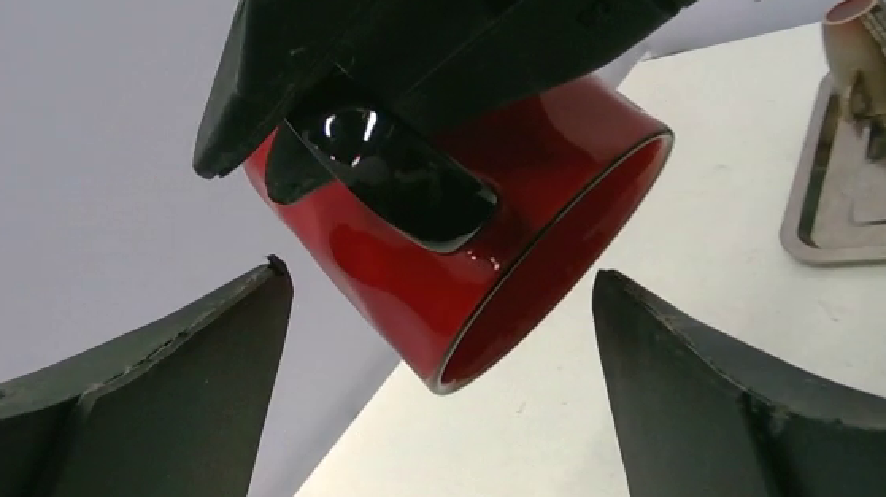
How far in front of the end effector tip, along its axis, is the metal tray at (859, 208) (cm)? Answer: 21 centimetres.
For alignment with the red mug, what lateral step should the arm take (cm)? Answer: Right: 3 centimetres.
Lateral shift needed to align the end effector with the metal tray (cm)? Answer: Right: 30 centimetres.
